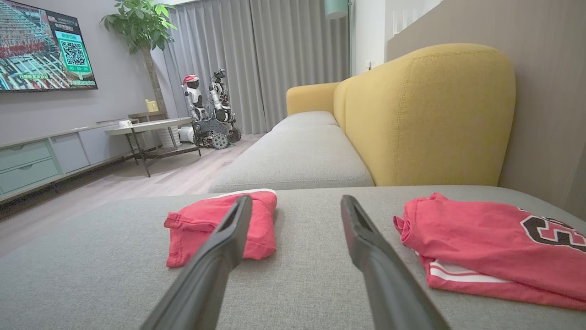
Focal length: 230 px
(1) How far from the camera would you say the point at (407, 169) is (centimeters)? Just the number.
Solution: 62.2
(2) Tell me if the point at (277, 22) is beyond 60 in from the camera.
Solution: yes
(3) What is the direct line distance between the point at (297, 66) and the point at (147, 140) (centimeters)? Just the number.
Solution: 244.2
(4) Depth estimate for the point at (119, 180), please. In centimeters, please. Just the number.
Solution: 205.0
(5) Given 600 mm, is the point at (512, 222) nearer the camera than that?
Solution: yes
